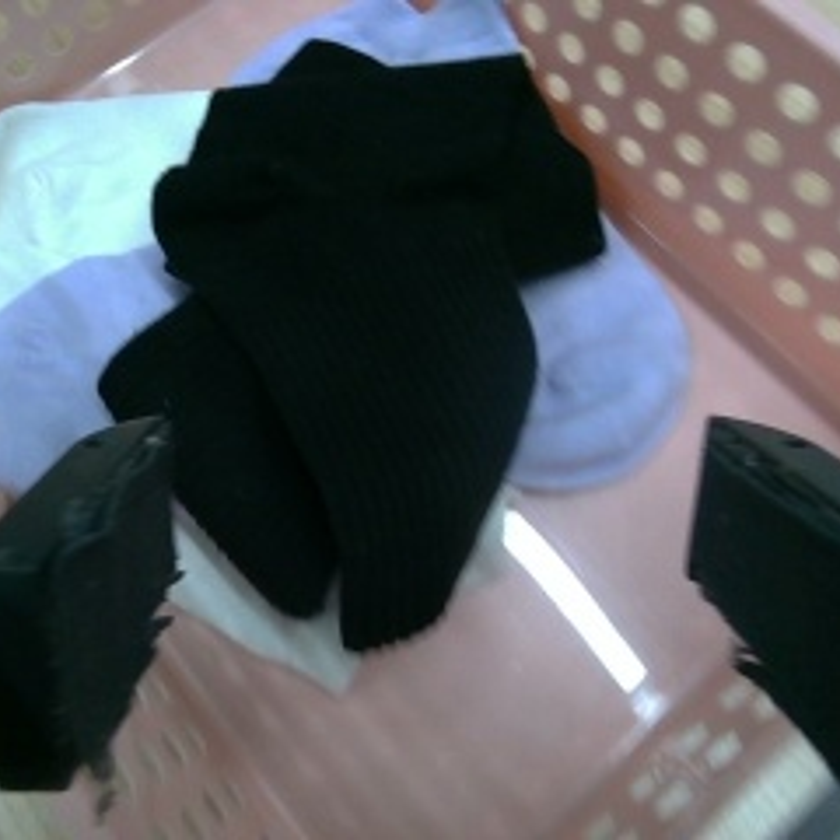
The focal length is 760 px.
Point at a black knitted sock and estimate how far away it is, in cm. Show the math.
Pixel: (180, 376)
Endpoints: (141, 336), (331, 579)
Apparent size = sqrt((331 - 141)^2 + (579 - 336)^2) = 308 px
True size ≈ 7.5 cm
Distance from the camera = focal length * true size / apparent size = 760 * 7.5 / 308 = 18.5 cm
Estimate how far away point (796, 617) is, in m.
0.077
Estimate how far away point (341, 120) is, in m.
0.202
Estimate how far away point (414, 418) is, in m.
0.178
